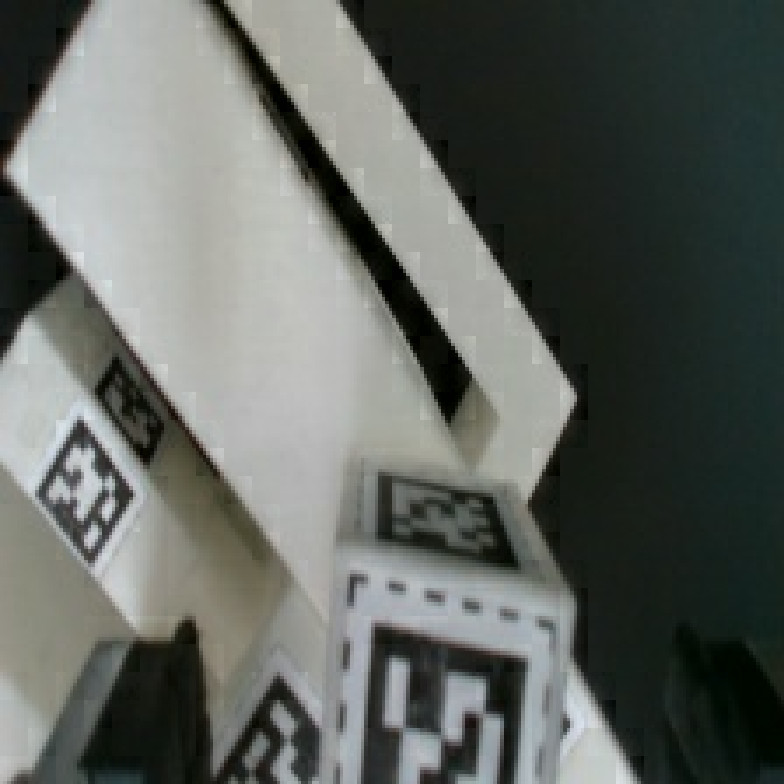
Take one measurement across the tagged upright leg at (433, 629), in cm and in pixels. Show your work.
Real size ≈ 2.8 cm
Endpoints: (330, 621), (571, 641)
Size in the image = √((571 - 330)² + (641 - 621)²) = 242 px
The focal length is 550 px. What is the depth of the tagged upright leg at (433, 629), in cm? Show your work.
Distance from the camera = focal length · real size / size in the image = 550 · 2.8 / 242 = 6.4 cm
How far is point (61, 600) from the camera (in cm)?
11.5
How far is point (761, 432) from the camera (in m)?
0.236
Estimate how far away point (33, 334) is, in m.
0.155
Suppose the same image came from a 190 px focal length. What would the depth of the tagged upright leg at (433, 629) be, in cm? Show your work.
Distance from the camera = focal length · real size / size in the image = 190 · 2.8 / 242 = 2.2 cm
